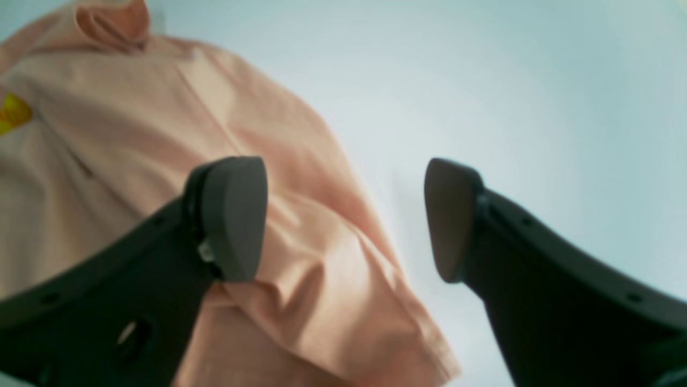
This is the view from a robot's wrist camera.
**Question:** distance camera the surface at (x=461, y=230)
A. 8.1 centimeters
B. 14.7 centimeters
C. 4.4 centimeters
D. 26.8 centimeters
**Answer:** A

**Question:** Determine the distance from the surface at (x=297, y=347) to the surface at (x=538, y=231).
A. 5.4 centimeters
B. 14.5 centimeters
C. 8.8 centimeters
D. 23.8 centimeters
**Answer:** B

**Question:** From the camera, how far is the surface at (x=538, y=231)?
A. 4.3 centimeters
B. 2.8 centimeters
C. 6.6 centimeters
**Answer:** C

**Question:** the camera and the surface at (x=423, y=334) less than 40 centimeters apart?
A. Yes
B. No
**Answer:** A

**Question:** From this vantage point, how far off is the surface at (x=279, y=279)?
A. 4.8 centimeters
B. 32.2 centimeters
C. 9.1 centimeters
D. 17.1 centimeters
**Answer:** D

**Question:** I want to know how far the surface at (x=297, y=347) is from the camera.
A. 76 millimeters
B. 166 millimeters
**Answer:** B

